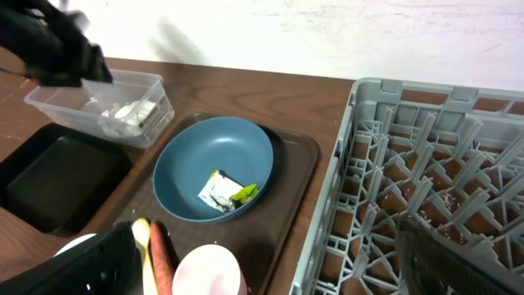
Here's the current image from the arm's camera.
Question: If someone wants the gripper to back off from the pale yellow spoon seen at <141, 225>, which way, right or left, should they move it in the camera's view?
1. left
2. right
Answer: 2

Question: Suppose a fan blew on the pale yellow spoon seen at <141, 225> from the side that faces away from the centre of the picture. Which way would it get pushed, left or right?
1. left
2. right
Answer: 2

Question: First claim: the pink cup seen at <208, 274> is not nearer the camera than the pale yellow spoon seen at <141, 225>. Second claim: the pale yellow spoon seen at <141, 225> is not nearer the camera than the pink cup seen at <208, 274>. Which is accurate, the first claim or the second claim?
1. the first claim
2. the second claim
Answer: 2

